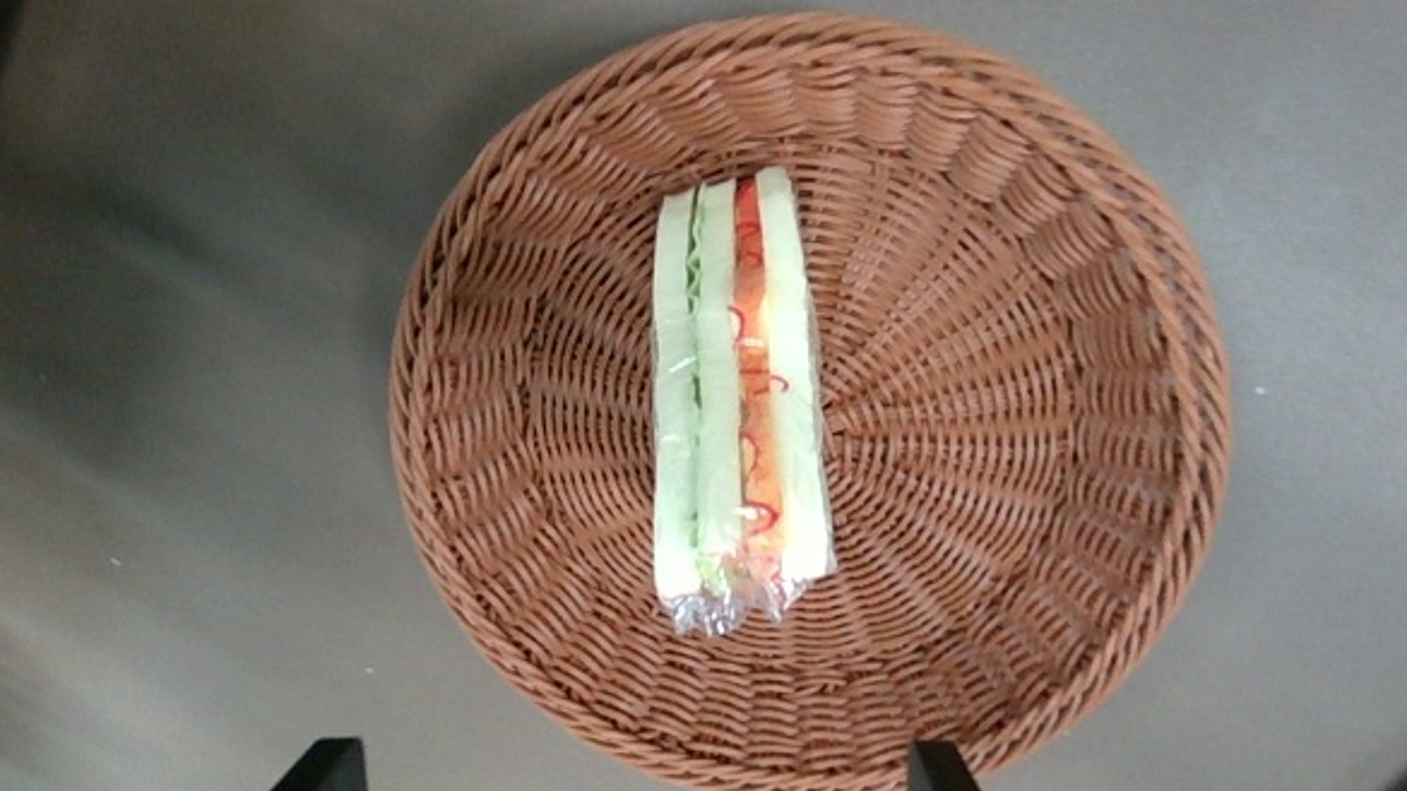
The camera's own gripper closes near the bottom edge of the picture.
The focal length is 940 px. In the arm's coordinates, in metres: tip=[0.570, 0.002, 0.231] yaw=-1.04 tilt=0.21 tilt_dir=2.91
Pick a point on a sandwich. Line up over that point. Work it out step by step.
Sandwich: at (737, 407)
Going straight down, the gripper lands at: (726, 516)
Offset right in the image: about 0.000 m
Offset up in the image: about 0.026 m
Image right, in the arm's axes = (cos(yaw), sin(yaw)) = (cos(-1.04), sin(-1.04)) = (0.506, -0.862)
Image up, in the arm's axes = (-sin(yaw), cos(yaw)) = (0.862, 0.506)
Move = offset right * image right + offset up * image up = 0.000 * (0.506, -0.862) + 0.026 * (0.862, 0.506) = (0.022, 0.013) m
Target = tip + move = (0.570, 0.002) + (0.022, 0.013) = (0.592, 0.015) m
Distance to move = sqrt(0.022^2 + 0.013^2) = 0.026 m
Lined up before moving (within 0.02 m)? 0.026 >= 0.02, so no
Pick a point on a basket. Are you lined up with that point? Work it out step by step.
Basket: at (1045, 347)
Going straight down, the gripper lands at: (726, 516)
Offset right in the image: about 0.104 m
Offset up in the image: about 0.029 m
Image right, in the arm's axes = (cos(yaw), sin(yaw)) = (cos(-1.04), sin(-1.04)) = (0.506, -0.862)
Image up, in the arm's axes = (-sin(yaw), cos(yaw)) = (0.862, 0.506)
Move = offset right * image right + offset up * image up = 0.104 * (0.506, -0.862) + 0.029 * (0.862, 0.506) = (0.078, -0.075) m
Target = tip + move = (0.570, 0.002) + (0.078, -0.075) = (0.648, -0.073) m
Distance to move = sqrt(0.078^2 + (-0.075)^2) = 0.108 m
Lined up (within 0.02 m)? 0.108 >= 0.02, so no
